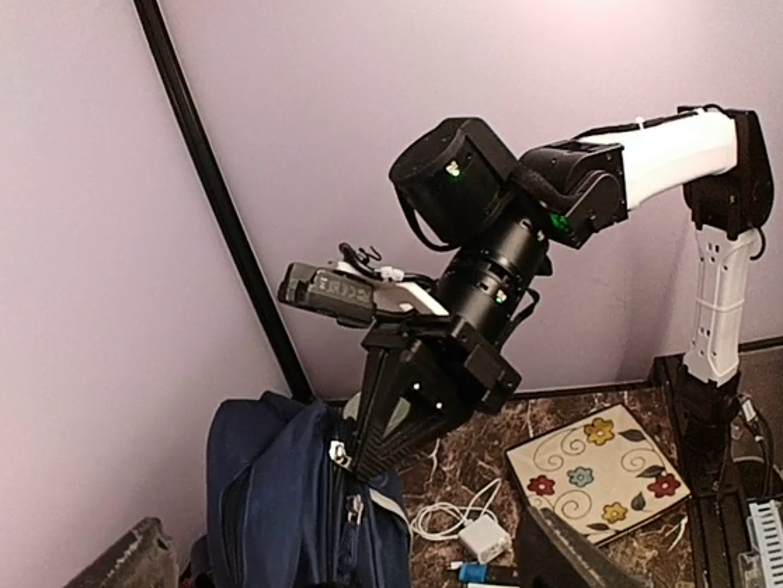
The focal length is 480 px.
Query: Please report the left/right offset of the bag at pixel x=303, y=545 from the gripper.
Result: Close to 2.1 cm left.
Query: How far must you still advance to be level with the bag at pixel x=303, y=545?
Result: 9.1 cm.
